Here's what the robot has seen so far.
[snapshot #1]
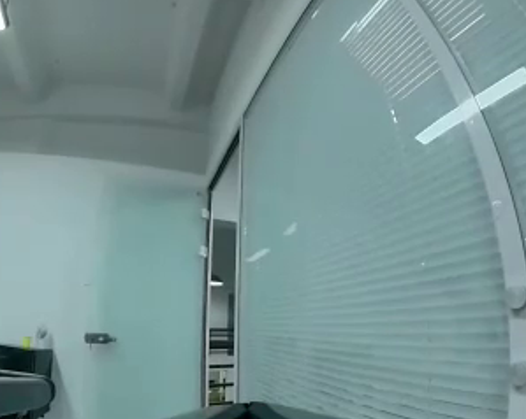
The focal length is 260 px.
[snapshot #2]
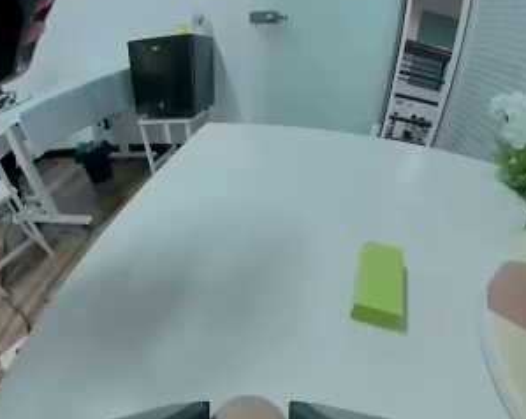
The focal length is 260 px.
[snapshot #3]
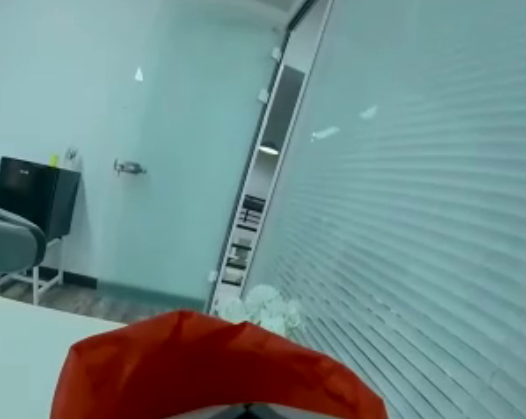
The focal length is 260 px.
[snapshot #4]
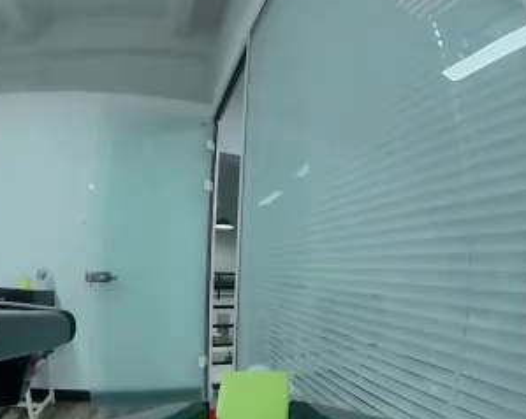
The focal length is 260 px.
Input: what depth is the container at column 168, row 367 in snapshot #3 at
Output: I'd say 15.1 cm.
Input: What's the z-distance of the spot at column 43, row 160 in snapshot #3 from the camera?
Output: Its depth is about 161.7 cm.
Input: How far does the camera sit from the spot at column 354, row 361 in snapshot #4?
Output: That's 42.2 cm.
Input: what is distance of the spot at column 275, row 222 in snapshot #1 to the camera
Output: The spot at column 275, row 222 in snapshot #1 sits about 98.2 cm away.
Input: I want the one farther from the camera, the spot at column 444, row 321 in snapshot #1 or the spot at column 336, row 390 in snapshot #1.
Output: The spot at column 336, row 390 in snapshot #1 sits farther back.
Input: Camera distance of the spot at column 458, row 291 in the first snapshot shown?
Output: Roughly 34.4 cm from the viewpoint.
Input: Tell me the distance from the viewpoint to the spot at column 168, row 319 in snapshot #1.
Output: 181.1 cm or so.
